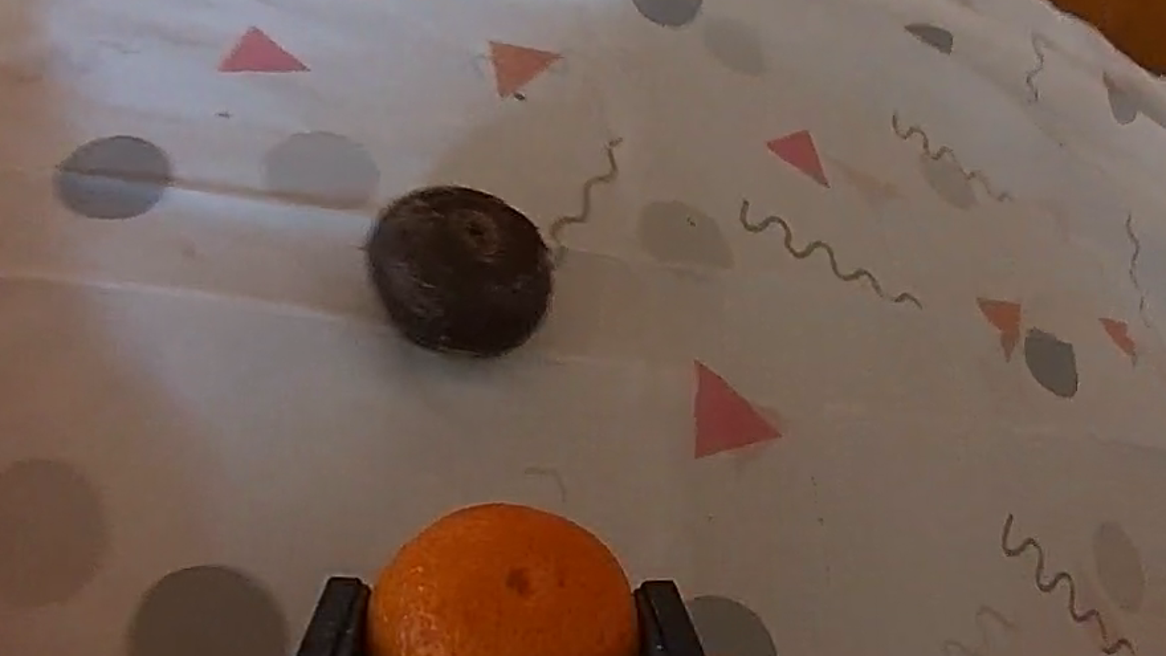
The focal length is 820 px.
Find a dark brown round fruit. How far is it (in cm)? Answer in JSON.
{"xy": [463, 273], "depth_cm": 17.1}
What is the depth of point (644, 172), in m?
0.239
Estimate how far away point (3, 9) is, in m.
0.210
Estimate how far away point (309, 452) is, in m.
0.164
